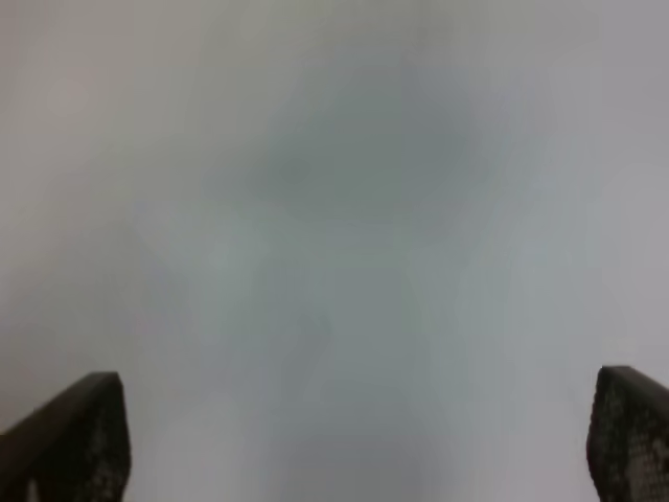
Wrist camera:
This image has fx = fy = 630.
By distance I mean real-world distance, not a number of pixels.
(1) For the log: distance between the point at (6, 158) and the point at (152, 318)? Round it.
Solution: 14 cm
(2) Find the distance between the point at (616, 463) and the point at (295, 37). Round it.
Solution: 36 cm
(3) As seen in the photo, which lies farther from the camera: the point at (152, 318) or the point at (358, 73)?
Solution: The point at (358, 73)
